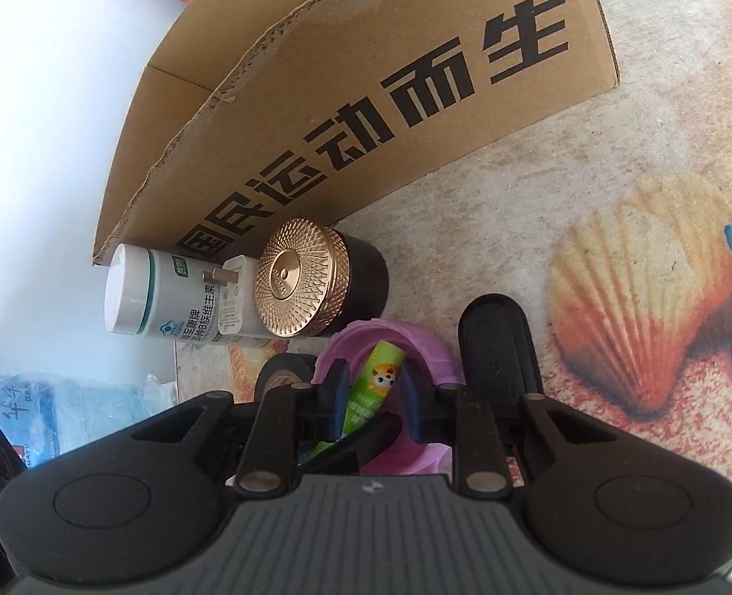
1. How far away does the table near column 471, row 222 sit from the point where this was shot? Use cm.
17.1
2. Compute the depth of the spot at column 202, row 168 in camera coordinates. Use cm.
15.1
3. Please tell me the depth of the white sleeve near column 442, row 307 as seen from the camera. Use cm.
not in the image
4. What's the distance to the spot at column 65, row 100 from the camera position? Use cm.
70.7
